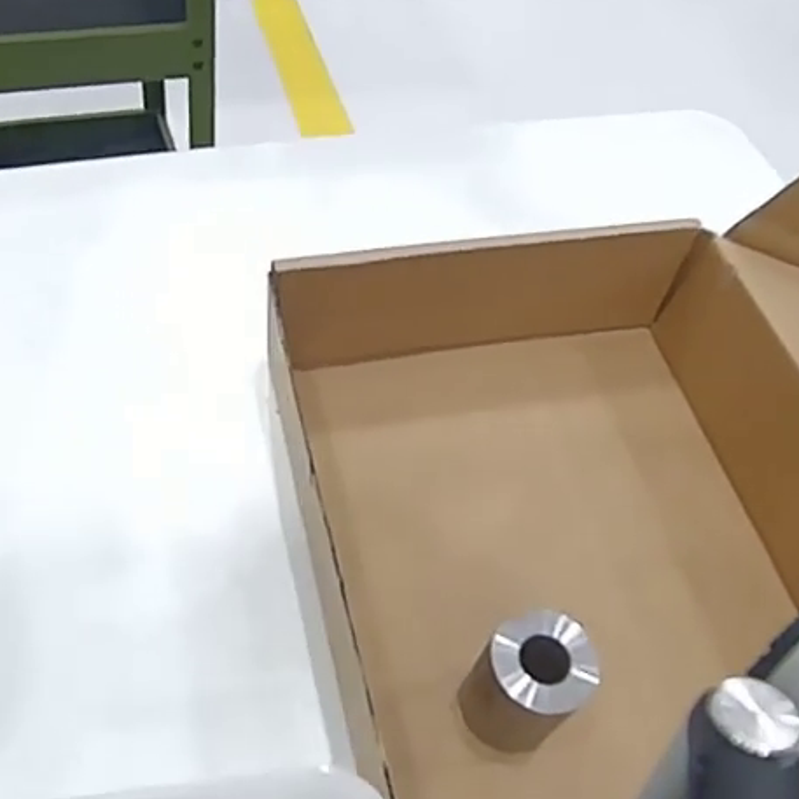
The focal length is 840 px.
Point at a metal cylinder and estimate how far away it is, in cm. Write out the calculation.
Pixel: (532, 675)
Edges: (491, 637), (562, 721)
Span in pixels = √((562 − 491)² + (721 − 637)²) = 110 px
Real span ≈ 3.5 cm
Depth = focal length × real span / span in pixels = 840 × 3.5 / 110 = 26.7 cm
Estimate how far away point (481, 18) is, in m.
1.734
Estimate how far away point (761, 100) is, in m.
1.631
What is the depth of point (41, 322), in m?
0.423
